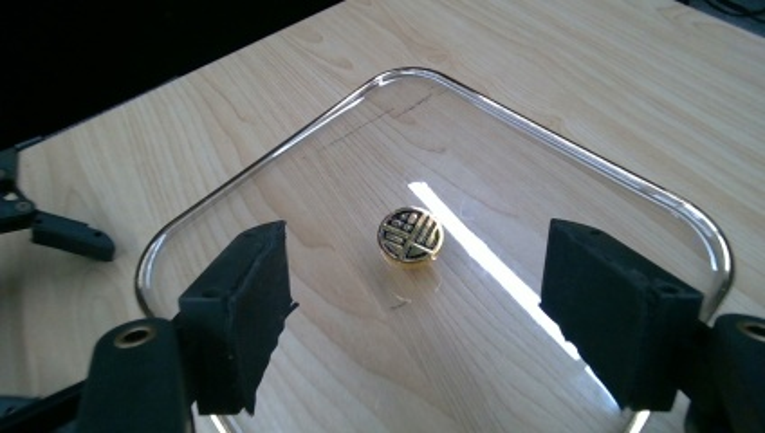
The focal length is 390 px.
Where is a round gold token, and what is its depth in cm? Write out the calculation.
Location: (410, 231)
Opposite edges: (377, 236), (442, 236)
Size in pixels = 442 - 377 = 65 px
Physical size ≈ 3.2 cm
Distance from the camera = focal length × physical size / size in pixels = 390 × 3.2 / 65 = 19.2 cm
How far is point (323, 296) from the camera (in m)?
0.211
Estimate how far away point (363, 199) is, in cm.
24.4
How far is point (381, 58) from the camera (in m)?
0.318
